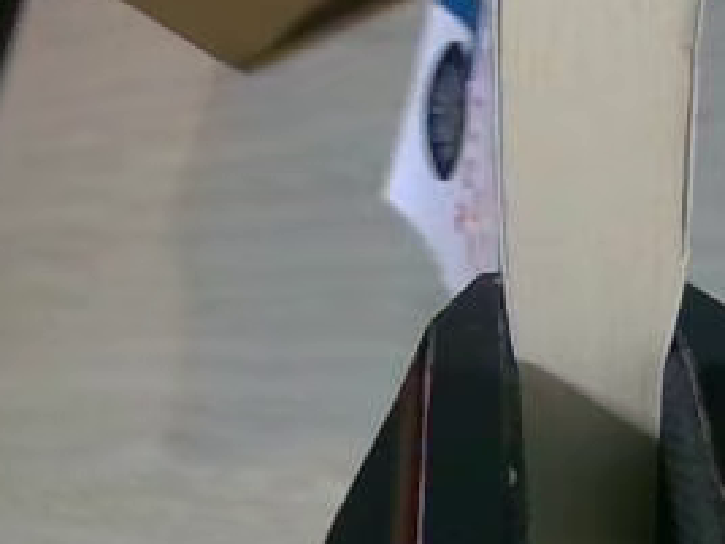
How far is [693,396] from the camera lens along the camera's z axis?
0.078 metres

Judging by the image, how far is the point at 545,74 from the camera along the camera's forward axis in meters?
0.077

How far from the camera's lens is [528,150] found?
0.257 ft

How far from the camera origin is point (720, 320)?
8.5cm

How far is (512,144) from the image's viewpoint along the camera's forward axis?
0.258 ft

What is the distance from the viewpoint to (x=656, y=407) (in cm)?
8.3

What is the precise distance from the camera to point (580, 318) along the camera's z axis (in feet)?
0.267

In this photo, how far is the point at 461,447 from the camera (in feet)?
0.248

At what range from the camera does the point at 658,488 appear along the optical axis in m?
0.085
